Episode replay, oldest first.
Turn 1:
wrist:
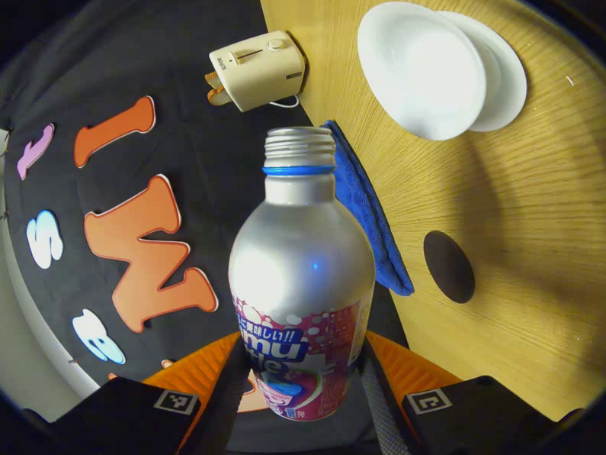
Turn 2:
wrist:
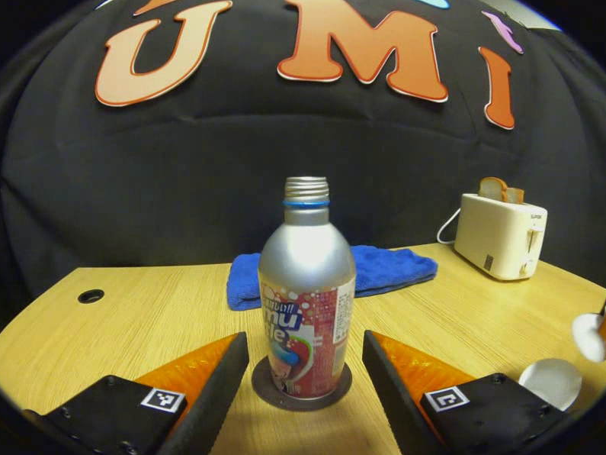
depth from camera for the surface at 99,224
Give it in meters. 0.389 metres
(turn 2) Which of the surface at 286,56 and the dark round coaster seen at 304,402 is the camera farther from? The surface at 286,56
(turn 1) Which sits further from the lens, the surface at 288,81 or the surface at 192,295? The surface at 192,295
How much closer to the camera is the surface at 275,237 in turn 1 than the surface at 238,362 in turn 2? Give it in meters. 0.044 metres
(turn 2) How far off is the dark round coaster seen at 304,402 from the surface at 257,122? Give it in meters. 0.456 metres
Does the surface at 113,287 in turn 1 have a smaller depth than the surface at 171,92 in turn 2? No
